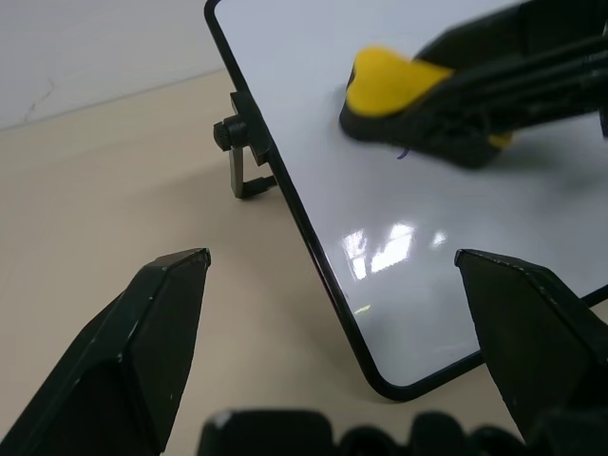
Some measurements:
> I'd like the distance from the camera to the drawings at <404, 153>. Answer in cm. Leave out the unit.
14.8
> How far away from the viewer does the spot at <411, 284> sit? Answer in cm. Leave out the unit.
13.3
> Depth estimate for the spot at <400, 334>, please. Answer in cm. Leave out the unit.
12.6
> Tell me how far into the scene the spot at <456, 131> sits, measured from the camera. Answer in cm. Leave out the unit.
14.2
> The spot at <429, 56> or the spot at <371, 344>: which one is farther away from the camera?
spot at <429, 56>
> How far is the spot at <337, 268> from me, looking through this camera? Answer in cm. Leave out the unit.
13.2
> The spot at <272, 154> — depth? Answer in cm. Leave out the unit.
14.3
